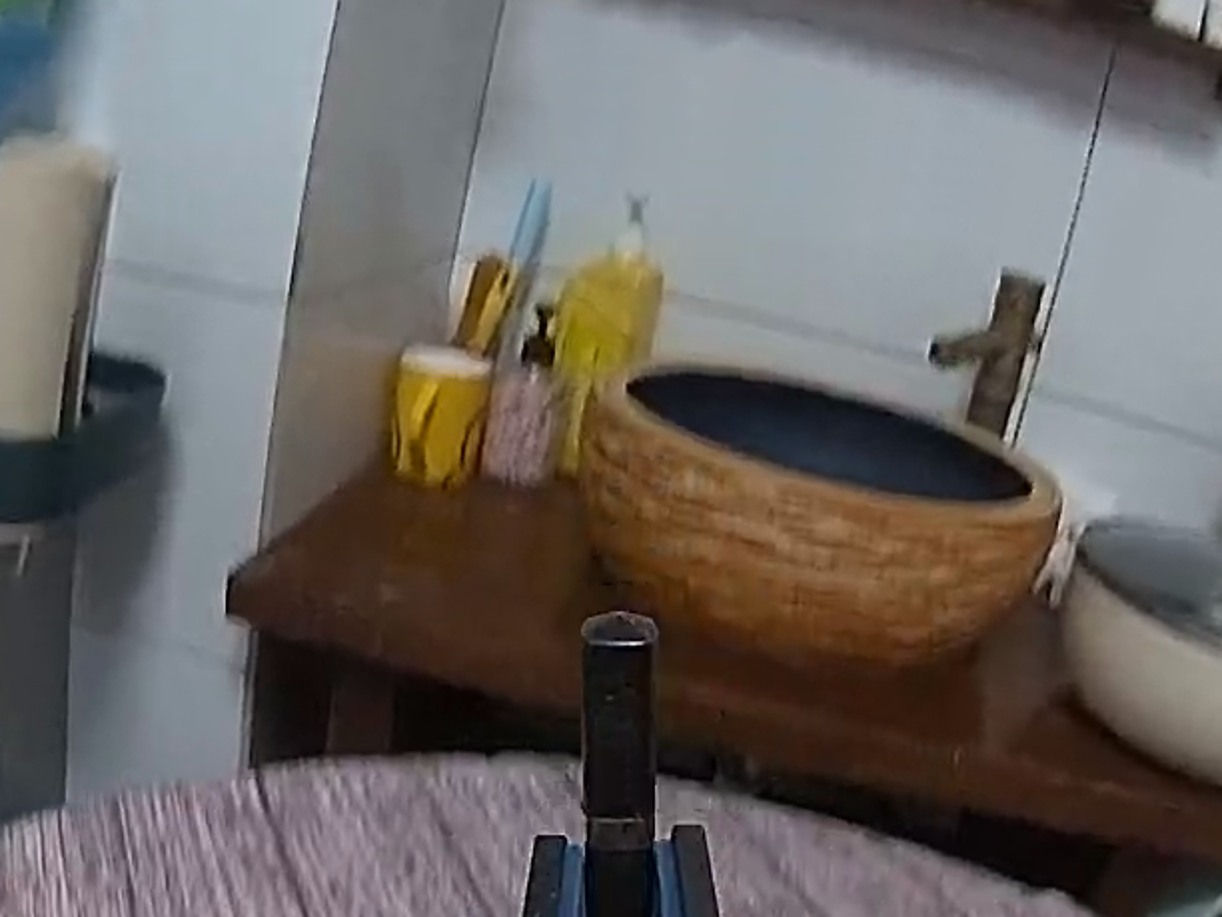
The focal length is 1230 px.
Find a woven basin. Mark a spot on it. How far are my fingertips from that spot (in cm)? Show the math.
Where the fingertips would meet: pixel (614, 872), depth ≈ 13.1 cm
Woven basin: pixel (785, 514), depth ≈ 78.7 cm
Ahead = object depth − fingertip depth = 78.7 − 13.1 = 65.6 cm
Right of the fingertips ≈ 10.9 cm
Down from the fingertips ≈ -6.0 cm
Straight-line distance = √(ahead² + right² + down²) = √(65.6² + 10.9² + (-6.0)²) = 66.8 cm
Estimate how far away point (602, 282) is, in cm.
111.4
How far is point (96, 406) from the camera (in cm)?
74.1
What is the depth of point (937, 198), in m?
1.106
